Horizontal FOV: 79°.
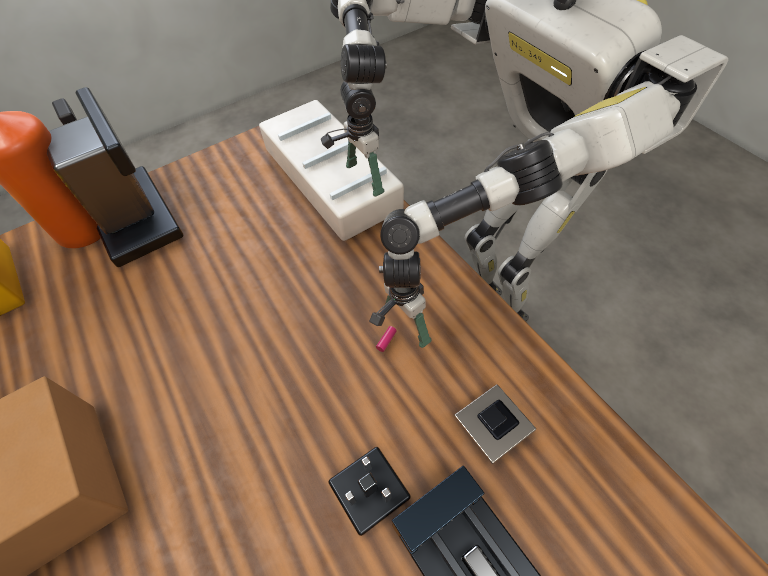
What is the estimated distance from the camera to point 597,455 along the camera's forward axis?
1.087 metres

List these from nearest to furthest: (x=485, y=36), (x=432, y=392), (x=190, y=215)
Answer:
(x=432, y=392), (x=485, y=36), (x=190, y=215)

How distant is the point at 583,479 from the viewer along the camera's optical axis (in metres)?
1.058

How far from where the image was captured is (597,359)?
2134 mm

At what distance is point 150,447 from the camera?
1128 mm

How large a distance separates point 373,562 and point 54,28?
2.976 m

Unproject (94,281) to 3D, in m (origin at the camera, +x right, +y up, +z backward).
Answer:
(-0.879, 0.020, -1.410)

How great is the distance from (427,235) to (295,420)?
582mm

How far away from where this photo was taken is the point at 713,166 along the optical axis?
2807mm

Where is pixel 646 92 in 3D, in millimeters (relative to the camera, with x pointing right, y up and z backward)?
(495, 369, -876)

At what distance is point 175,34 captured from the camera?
279.2 cm

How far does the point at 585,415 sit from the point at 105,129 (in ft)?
4.703

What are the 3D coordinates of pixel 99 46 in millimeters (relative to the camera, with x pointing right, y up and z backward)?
(-1601, 1359, -2614)

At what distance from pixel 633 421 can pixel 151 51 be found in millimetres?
3256

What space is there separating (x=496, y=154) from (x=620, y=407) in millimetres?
1667

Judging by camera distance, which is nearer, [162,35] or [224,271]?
[224,271]

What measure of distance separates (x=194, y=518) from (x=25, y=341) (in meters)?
0.736

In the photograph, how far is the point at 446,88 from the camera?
3.326 metres

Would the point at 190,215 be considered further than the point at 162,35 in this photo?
No

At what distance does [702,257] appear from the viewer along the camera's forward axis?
2.435m

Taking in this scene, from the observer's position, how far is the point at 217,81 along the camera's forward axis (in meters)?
3.135

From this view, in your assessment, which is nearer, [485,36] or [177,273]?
[485,36]

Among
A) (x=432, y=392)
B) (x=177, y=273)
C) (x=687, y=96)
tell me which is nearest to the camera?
(x=687, y=96)
